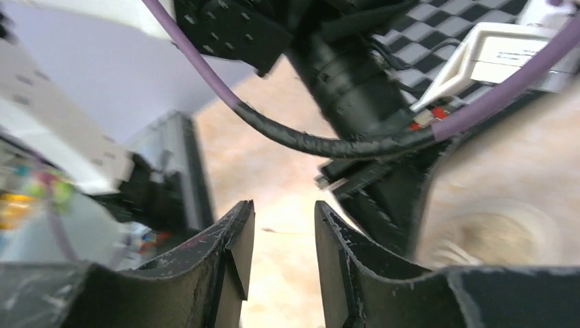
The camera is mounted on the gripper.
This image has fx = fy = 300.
What is the depth value of the spot at pixel 139,110?
(A) 36.9 cm
(B) 70.3 cm

B

Determine the distance from the spot at pixel 180,177 to the spot at pixel 411,236.
(A) 46.2 cm
(B) 22.7 cm

A

Which is at a greater distance from the camera, the spot at pixel 180,177 or the spot at pixel 451,26?
(A) the spot at pixel 180,177
(B) the spot at pixel 451,26

A

